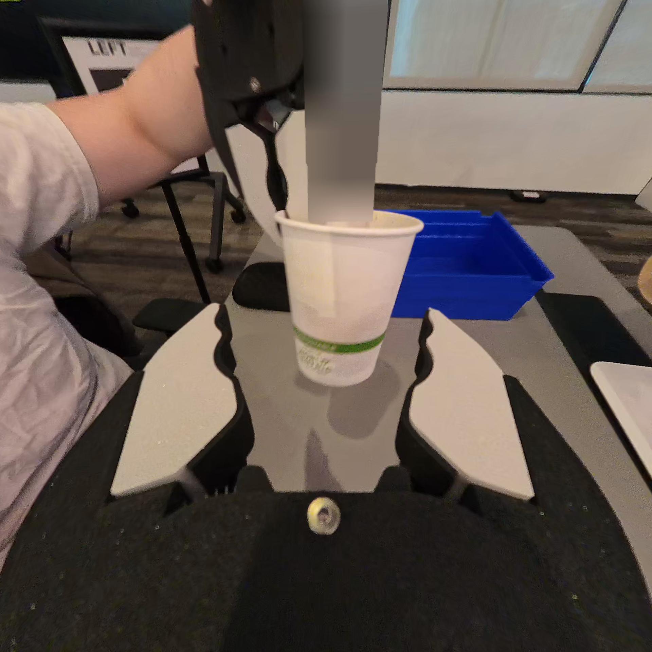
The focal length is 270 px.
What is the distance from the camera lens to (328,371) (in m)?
0.191

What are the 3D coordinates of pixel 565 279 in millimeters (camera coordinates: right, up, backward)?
(485, 94, -553)

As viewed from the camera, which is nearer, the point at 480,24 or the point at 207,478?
the point at 207,478

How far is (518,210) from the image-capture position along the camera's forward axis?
2.415 m

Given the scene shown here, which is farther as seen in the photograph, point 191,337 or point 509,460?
point 191,337

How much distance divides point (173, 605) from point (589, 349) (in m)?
0.586

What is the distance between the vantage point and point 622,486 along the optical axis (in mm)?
302

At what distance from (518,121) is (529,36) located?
0.499m

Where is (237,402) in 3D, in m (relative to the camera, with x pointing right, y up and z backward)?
(-0.024, -0.021, -0.074)

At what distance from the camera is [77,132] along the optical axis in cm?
29.1

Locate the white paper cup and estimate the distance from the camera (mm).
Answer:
[337, 300], 156 mm

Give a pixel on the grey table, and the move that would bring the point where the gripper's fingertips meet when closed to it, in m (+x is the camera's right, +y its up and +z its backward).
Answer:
(533,370), offset (0.308, -0.076, -0.262)

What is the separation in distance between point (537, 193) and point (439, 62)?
1404mm

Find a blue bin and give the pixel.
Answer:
(469,268)

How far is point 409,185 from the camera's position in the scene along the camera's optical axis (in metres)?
2.686

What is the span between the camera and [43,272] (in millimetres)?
533

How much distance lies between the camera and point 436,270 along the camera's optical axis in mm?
571

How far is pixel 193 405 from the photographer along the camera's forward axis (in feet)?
0.240

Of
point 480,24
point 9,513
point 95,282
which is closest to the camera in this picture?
point 9,513

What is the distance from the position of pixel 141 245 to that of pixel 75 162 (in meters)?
2.067
